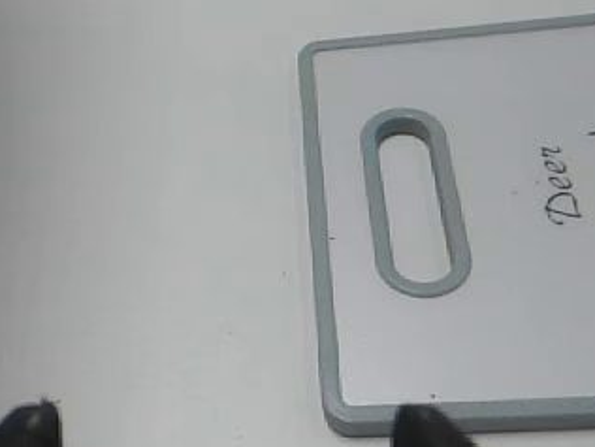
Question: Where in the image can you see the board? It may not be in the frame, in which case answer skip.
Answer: (505,370)

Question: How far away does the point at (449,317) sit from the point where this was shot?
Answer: 386 mm

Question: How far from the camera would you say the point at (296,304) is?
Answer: 400 mm

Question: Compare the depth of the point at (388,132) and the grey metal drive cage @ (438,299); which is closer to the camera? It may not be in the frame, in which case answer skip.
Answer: skip

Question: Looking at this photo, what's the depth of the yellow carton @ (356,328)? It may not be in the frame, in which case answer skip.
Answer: skip

